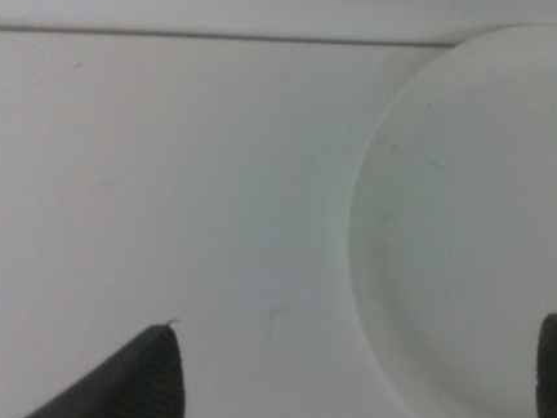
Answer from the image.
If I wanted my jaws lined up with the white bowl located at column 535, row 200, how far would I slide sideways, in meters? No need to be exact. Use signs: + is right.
0.08
